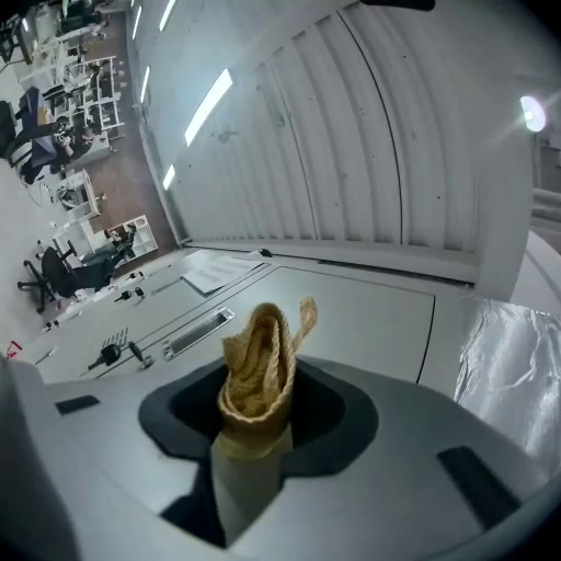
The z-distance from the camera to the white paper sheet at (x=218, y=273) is 0.403 metres.
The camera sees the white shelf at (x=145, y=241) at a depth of 4.208 metres.
